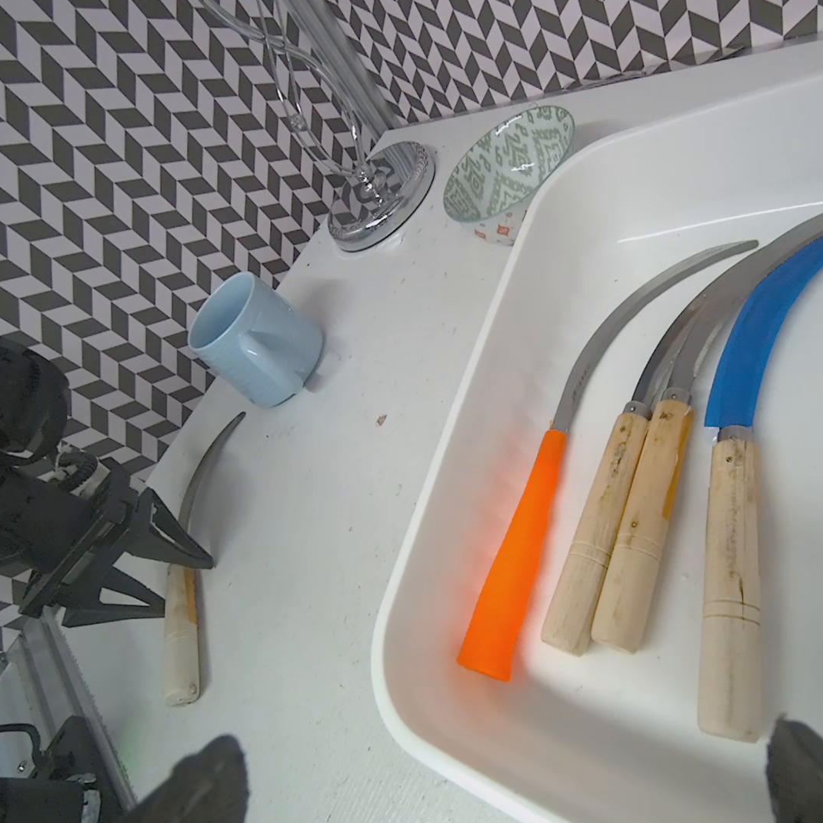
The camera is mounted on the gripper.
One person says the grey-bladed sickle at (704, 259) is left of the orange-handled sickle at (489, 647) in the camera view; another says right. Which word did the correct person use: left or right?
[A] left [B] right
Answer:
[B]
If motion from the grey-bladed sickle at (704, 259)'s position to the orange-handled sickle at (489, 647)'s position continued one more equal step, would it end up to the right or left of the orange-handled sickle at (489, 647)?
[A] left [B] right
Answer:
[A]
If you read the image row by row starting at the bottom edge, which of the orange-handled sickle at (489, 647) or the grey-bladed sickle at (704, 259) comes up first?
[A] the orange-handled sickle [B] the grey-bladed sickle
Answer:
[A]
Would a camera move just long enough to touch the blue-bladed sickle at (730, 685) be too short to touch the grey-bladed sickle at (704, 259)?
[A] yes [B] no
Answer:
[A]
